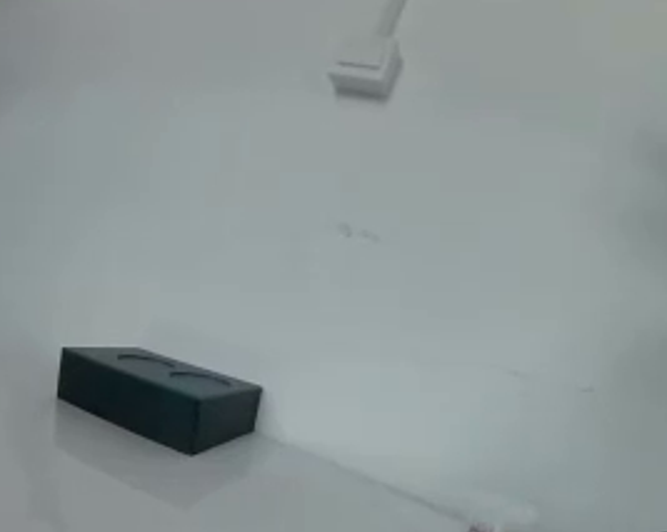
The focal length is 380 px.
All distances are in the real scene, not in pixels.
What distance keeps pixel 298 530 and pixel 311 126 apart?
0.564m

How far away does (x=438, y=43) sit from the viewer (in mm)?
610

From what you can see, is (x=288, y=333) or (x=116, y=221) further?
(x=116, y=221)

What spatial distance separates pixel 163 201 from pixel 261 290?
256mm

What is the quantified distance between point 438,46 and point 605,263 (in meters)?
0.446

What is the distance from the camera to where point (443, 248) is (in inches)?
20.53

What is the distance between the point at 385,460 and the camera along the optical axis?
46.9cm

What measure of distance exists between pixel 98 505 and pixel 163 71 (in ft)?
2.532

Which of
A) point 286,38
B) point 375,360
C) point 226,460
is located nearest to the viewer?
point 226,460

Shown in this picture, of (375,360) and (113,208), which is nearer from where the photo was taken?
(375,360)

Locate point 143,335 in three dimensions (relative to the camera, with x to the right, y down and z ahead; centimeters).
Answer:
(-31.9, 10.2, 62.6)

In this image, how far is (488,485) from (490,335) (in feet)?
0.698

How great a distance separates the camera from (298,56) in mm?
673

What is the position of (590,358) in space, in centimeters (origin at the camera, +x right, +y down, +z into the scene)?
(34.9, 11.4, 42.7)

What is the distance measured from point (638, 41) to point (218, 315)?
85.6cm

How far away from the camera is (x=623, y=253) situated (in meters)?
0.450

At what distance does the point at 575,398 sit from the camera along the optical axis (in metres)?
0.419

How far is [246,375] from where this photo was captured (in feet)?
1.827

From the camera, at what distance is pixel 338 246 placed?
1.849 ft

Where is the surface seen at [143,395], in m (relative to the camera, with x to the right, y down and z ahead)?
(-0.230, 0.140, 0.429)

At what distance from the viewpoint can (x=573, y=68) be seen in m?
0.541

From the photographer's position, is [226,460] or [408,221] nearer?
[226,460]

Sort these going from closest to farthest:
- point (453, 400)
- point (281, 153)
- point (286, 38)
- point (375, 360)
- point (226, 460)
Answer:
point (226, 460) < point (453, 400) < point (375, 360) < point (281, 153) < point (286, 38)
